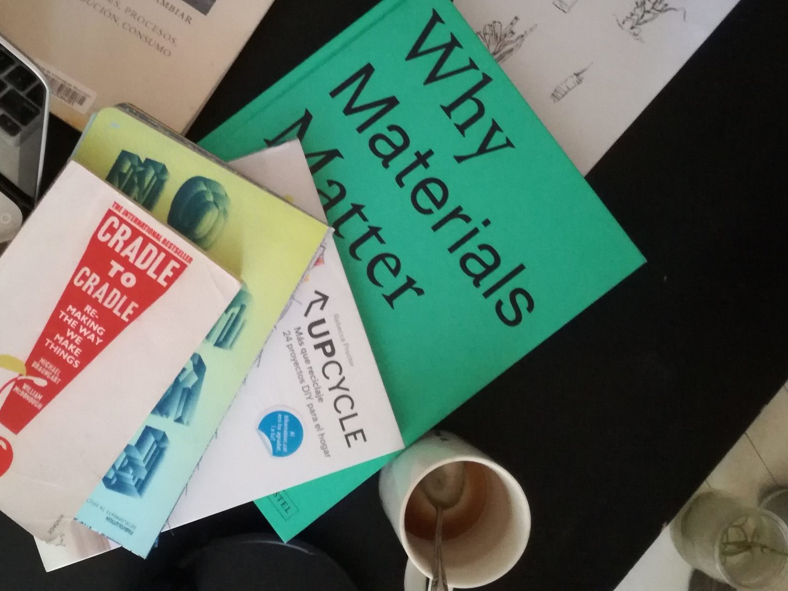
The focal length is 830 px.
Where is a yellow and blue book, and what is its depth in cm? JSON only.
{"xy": [230, 343], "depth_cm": 47.4}
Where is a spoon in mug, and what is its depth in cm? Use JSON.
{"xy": [443, 498], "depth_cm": 51.7}
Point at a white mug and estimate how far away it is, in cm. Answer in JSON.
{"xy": [481, 535], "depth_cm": 49.2}
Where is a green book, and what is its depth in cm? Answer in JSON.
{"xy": [431, 210], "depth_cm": 50.9}
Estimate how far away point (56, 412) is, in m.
0.455
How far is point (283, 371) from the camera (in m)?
0.504
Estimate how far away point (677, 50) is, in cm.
51.8
